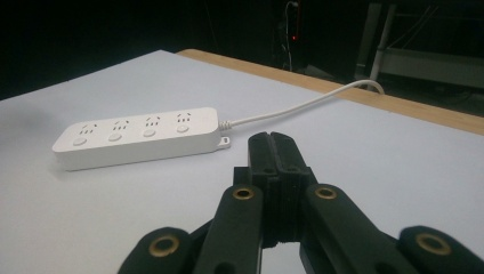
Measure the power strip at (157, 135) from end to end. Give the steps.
True size ~ 19.9 cm
Opposite edges: (52, 149), (218, 128)
Size in the image = sqrt((218 - 52)**2 + (149 - 128)**2) = 167 px
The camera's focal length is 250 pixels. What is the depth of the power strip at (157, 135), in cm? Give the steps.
Depth = focal length * true size / size in the image = 250 * 19.9 / 167 = 29.8 cm
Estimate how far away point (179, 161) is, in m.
0.32
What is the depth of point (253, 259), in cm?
4.9
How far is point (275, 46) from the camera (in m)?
1.98
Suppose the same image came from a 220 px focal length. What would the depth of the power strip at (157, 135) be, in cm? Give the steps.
Depth = focal length * true size / size in the image = 220 * 19.9 / 167 = 26.2 cm
